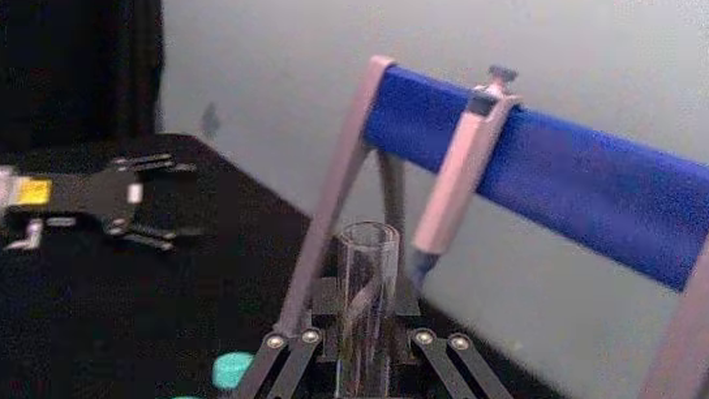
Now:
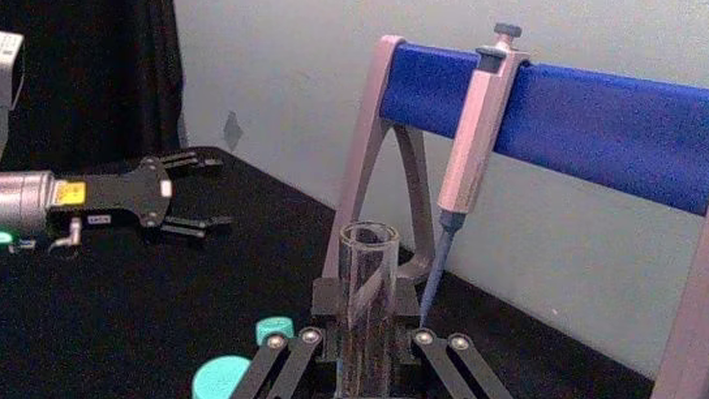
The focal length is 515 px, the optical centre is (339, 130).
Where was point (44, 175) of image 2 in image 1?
[5, 171]
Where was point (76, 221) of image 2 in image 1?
[35, 222]
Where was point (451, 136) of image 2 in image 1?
[434, 171]
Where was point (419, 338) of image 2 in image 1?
on the gripper
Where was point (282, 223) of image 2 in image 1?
[253, 227]
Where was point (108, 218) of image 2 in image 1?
[71, 221]
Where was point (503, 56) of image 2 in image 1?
[495, 101]
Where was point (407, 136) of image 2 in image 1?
[388, 161]
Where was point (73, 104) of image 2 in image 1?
[48, 80]
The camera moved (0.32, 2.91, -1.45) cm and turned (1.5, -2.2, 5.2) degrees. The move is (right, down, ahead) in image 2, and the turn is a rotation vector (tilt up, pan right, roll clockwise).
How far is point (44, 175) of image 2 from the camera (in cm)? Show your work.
Same point in image 1: (5, 171)
Lens distortion: small
Corrected for the turn = (5, 171) rotated by (-1.5, 2.2, -5.2) degrees = (37, 212)
Parallax in y = 212 − 175 = 37 px
Pixels from centre = 212 − 130 = 82 px
Depth = (focal length × move down − pixels from centre × move ahead) ÷ parallax = (515 × 2.91 − 82 × (-1.45)) ÷ 37 = (1498.65 − (-118.9)) ÷ 37 = 1617.55 ÷ 37 = 43.7 cm
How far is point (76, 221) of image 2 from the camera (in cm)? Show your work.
Same point in image 1: (35, 222)
Lens distortion: small
Corrected for the turn = (35, 222) rotated by (-1.5, 2.2, -5.2) degrees = (69, 260)
Parallax in y = 260 − 221 = 39 px
Pixels from centre = 260 − 130 = 130 px
Depth = (focal length × move down − pixels from centre × move ahead) ÷ parallax = (515 × 2.91 − 130 × (-1.45)) ÷ 39 = (1498.65 − (-188.5)) ÷ 39 = 1687.15 ÷ 39 = 43.3 cm
